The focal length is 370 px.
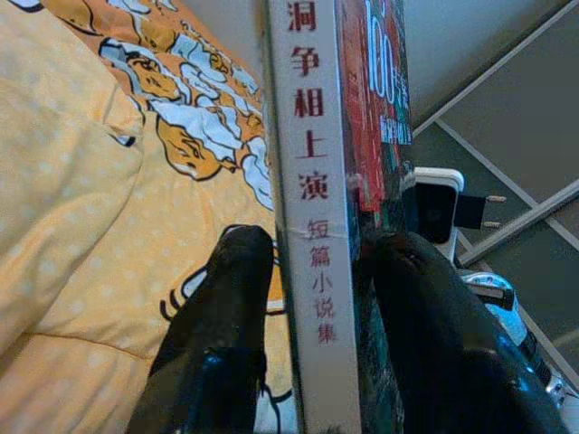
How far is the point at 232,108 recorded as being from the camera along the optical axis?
0.850 metres

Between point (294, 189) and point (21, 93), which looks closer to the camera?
point (294, 189)

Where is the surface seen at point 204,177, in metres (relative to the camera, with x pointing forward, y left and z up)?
(0.534, 0.127, 0.059)

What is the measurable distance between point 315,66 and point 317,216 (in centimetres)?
2.7

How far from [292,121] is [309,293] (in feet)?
0.104

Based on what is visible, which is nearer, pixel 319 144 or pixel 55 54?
pixel 319 144

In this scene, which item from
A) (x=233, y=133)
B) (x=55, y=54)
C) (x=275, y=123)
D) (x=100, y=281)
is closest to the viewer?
(x=275, y=123)

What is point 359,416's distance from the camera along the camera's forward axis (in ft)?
0.241

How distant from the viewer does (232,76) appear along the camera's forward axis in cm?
107.3

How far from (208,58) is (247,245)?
3.256 ft

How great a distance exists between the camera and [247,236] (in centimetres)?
9.3

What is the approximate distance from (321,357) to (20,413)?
0.816 feet

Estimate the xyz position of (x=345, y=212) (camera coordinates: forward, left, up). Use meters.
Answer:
(0.069, -0.010, 0.001)

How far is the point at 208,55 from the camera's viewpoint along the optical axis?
965mm

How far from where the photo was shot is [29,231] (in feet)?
0.833

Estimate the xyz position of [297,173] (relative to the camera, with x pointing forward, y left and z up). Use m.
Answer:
(0.067, -0.001, 0.008)

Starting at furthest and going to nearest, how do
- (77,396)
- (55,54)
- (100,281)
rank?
1. (55,54)
2. (100,281)
3. (77,396)

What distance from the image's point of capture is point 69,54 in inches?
15.68

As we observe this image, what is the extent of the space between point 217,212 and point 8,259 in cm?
27.2

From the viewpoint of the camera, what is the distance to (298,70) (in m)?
0.065

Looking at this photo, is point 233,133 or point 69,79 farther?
point 233,133

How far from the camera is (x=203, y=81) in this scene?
83.0 centimetres

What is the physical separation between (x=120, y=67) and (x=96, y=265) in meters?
0.394
